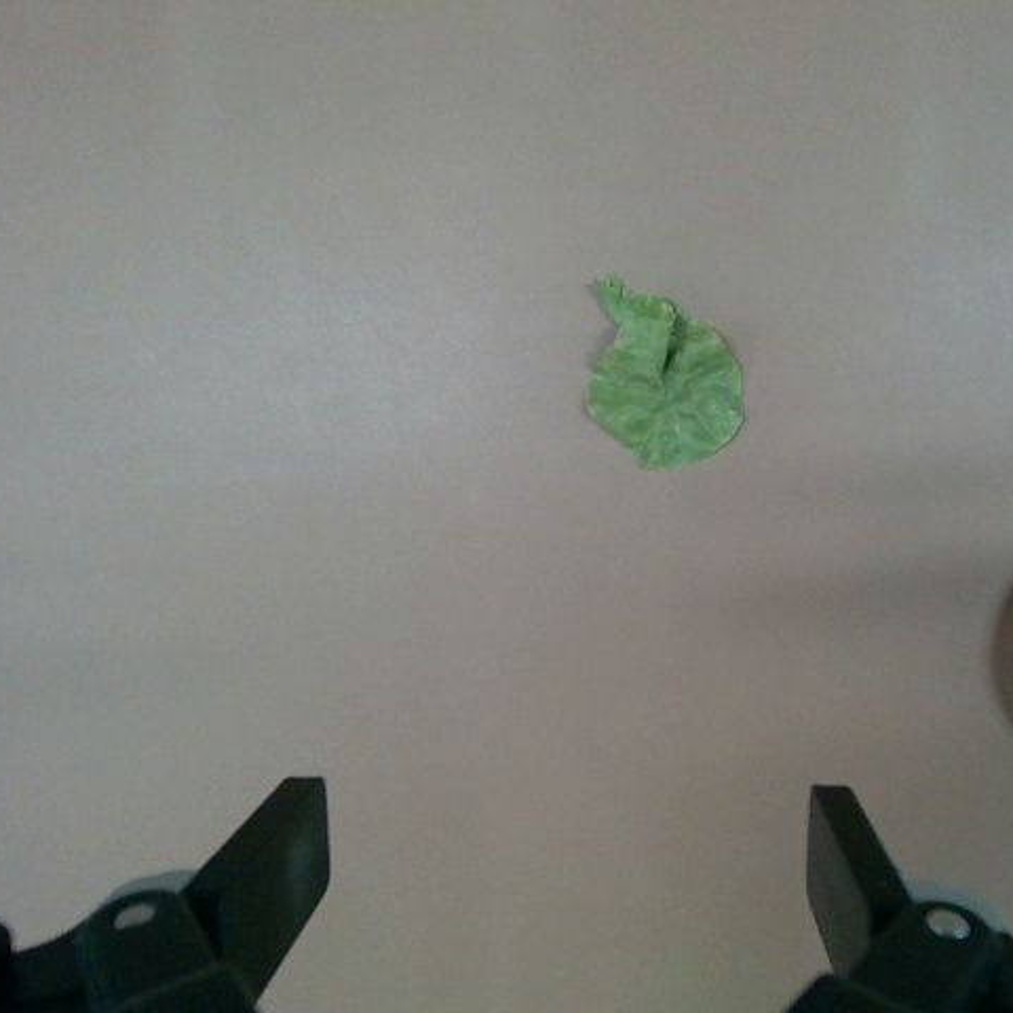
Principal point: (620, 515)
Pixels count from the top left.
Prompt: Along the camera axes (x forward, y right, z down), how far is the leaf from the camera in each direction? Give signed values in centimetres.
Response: (59.8, 3.1, -9.0)

